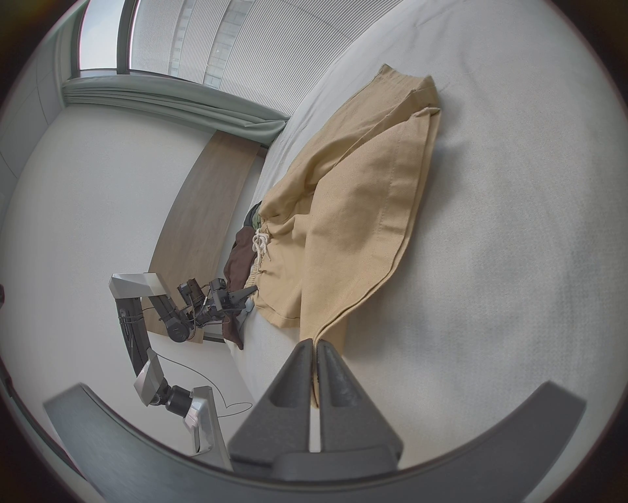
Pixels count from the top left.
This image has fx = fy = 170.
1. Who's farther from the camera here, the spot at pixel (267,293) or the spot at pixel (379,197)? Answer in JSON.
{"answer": "spot at pixel (267,293)"}
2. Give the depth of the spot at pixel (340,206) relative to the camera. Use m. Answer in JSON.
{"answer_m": 0.126}
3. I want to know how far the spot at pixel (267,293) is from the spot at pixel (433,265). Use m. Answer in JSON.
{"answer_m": 0.297}
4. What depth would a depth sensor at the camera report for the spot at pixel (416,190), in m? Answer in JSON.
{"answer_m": 0.105}
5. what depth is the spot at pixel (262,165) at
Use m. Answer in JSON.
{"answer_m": 1.210}
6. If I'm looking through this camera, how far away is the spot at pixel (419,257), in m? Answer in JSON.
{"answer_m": 0.115}
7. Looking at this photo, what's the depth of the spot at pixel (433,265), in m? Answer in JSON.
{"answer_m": 0.104}
